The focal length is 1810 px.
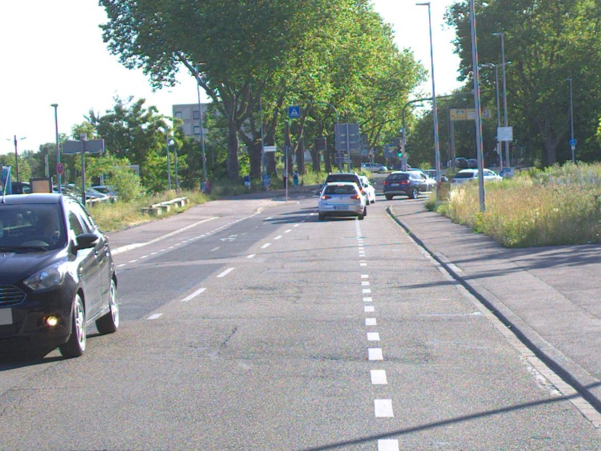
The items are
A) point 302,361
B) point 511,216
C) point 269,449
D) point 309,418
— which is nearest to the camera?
point 269,449

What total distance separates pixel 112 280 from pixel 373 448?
8.13m

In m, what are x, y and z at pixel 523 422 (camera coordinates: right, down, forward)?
(1.39, 1.22, 11.26)

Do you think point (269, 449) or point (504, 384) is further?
point (504, 384)

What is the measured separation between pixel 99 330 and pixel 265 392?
5.02m

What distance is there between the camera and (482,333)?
683 inches

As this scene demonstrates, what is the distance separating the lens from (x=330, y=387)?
518 inches

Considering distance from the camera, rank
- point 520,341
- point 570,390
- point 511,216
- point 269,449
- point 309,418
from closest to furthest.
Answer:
point 269,449
point 309,418
point 570,390
point 520,341
point 511,216

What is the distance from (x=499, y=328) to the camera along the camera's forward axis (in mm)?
18037

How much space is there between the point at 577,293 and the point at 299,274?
7.24 meters

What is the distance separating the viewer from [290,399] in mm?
12404

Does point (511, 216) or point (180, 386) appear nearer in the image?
point (180, 386)

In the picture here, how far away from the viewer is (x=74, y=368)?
48.2ft

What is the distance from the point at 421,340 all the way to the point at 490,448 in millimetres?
6133

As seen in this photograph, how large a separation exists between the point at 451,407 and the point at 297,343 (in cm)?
457

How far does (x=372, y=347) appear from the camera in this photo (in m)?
16.1

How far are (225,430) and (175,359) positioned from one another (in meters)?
4.18

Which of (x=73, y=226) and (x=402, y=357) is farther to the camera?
(x=73, y=226)

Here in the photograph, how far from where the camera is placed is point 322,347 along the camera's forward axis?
16.1 metres

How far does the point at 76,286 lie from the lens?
1700cm

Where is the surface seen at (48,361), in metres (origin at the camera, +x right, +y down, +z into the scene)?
(-2.10, 1.13, 15.29)

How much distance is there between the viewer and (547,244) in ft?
109

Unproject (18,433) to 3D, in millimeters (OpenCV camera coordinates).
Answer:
(-1685, 1235, 10926)
